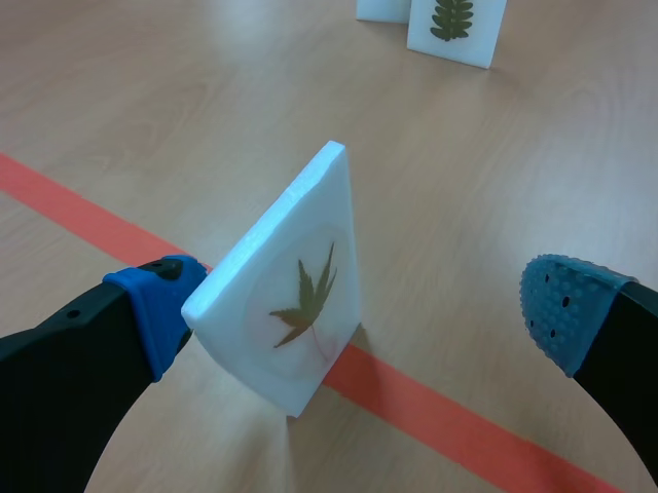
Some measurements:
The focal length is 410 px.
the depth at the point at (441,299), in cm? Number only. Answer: 17.6
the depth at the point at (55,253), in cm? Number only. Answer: 19.6
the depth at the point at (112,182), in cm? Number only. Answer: 22.4
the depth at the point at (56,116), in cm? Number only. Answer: 26.0
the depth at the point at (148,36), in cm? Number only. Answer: 31.6
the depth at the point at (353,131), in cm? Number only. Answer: 24.2
